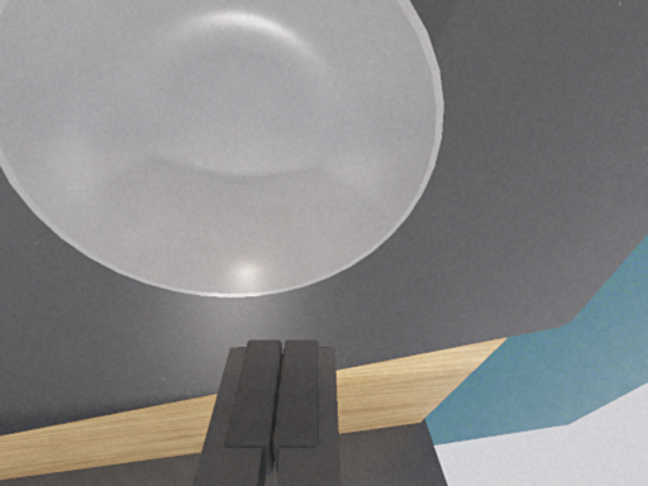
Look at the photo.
In this picture, how far from the camera is the bowl seen at x=219, y=133 (centimetres)?
17.8 centimetres
camera distance: point x=386, y=284 less than point x=619, y=39? Return a boolean.
false
Give me the range from the camera to point x=285, y=225. Report lengths in centimetres.
21.5 centimetres
What is the depth value of point x=447, y=301 (centimetres)?
34.6 centimetres
distance from camera to point x=203, y=153 (centimetres)?
18.5 centimetres
What's the distance to point x=506, y=104 from the camera position (centimetres)?
20.0 centimetres
Tell me how far it is between point x=285, y=225 and the bowl seen at x=219, y=133. Report lengths in centimetres.
6.4 centimetres
Give the 3D distance separating point x=619, y=39 and point x=203, y=153. Report lengths in centimetres.
22.3 centimetres
